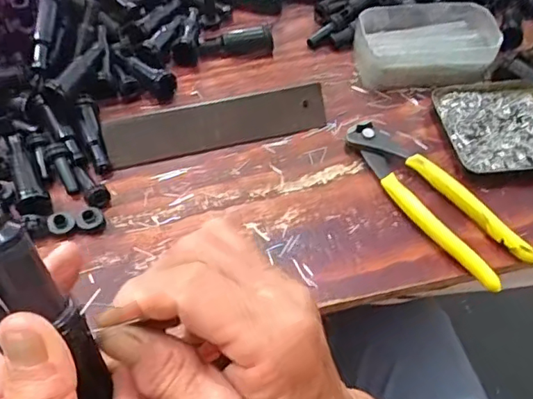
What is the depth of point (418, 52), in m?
0.457
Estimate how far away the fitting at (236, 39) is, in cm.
48.4
